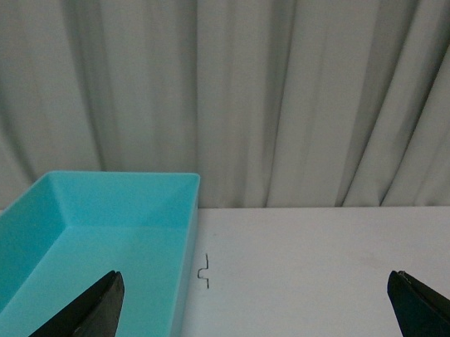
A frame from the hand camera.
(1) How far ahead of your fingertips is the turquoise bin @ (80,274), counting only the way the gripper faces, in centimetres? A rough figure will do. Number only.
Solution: 27
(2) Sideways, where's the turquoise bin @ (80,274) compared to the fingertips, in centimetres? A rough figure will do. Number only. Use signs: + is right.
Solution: -20
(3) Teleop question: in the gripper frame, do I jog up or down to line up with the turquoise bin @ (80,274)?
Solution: down
